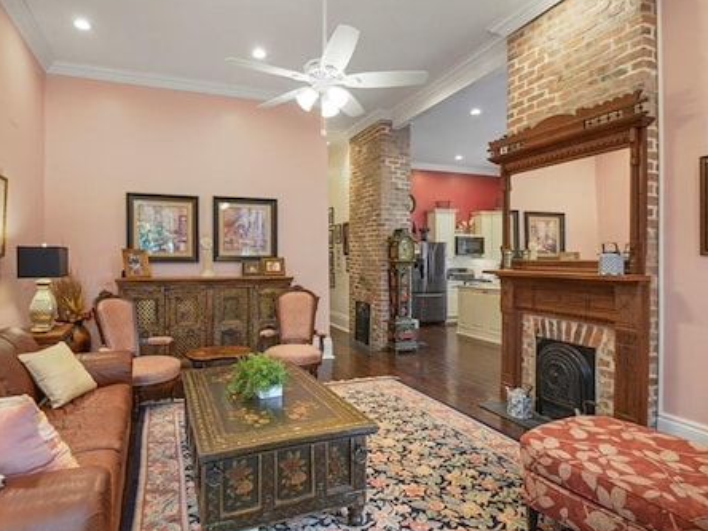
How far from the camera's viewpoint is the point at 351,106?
3211 millimetres

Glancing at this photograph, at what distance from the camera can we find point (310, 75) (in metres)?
2.77

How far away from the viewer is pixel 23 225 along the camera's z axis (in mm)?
3728

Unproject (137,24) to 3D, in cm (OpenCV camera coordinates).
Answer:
(-195, -216, 378)

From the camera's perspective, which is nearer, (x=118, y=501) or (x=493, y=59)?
(x=118, y=501)

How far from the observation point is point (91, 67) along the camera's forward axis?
14.9ft

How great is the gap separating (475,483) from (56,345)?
2.94 metres

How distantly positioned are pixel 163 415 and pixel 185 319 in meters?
1.18

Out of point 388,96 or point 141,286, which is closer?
point 141,286

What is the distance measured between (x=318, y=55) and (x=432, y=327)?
5.57m

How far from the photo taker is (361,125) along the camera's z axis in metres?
6.85

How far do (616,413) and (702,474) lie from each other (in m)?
1.49

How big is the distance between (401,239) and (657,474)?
4699 millimetres

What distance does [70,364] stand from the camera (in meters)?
2.72

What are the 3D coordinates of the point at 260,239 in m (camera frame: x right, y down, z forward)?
(-1.19, -0.32, 5.30)

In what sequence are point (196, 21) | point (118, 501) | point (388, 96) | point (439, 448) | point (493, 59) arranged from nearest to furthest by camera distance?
point (118, 501)
point (439, 448)
point (196, 21)
point (493, 59)
point (388, 96)

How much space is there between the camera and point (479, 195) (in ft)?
33.1

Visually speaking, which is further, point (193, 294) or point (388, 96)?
point (388, 96)

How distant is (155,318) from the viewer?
438 centimetres

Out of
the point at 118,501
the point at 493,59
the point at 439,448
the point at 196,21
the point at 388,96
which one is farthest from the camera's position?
the point at 388,96

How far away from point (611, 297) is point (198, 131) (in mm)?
4523

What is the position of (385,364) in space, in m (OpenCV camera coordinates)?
(0.38, 1.28, 5.51)

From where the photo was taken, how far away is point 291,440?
6.56 feet
